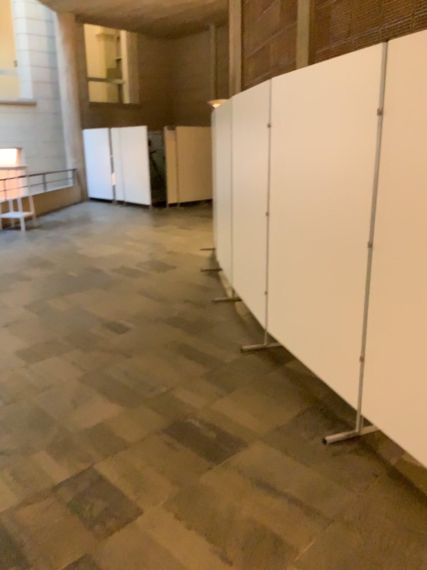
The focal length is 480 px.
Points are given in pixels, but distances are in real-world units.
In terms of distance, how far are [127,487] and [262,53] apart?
12.2 ft

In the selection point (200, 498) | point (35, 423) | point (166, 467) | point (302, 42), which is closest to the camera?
point (200, 498)

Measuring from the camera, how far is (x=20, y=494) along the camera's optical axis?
7.15ft

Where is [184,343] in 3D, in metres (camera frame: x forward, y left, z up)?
(3.80, 0.22, -0.51)

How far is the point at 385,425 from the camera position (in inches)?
90.3

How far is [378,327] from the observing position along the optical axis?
7.47ft

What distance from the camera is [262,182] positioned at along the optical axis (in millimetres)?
3619

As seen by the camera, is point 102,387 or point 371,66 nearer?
point 371,66

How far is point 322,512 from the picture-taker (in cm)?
204

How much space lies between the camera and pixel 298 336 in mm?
3172

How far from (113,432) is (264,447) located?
0.84 m

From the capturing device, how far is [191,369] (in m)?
3.35

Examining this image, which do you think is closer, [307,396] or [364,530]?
[364,530]

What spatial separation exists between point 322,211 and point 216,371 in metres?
1.34

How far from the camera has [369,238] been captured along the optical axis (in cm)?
226

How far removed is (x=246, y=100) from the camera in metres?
3.79

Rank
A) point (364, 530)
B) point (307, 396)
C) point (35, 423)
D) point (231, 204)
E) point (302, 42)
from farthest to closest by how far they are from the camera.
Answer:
point (231, 204)
point (302, 42)
point (307, 396)
point (35, 423)
point (364, 530)

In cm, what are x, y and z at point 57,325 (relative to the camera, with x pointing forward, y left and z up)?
(419, 136, -41)

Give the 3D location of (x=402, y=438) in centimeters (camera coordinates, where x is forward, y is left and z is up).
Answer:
(223, -89, -75)

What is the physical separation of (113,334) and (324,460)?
7.16 feet

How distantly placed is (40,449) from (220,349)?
5.12ft

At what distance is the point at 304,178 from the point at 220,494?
179 cm

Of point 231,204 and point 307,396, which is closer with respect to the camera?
point 307,396
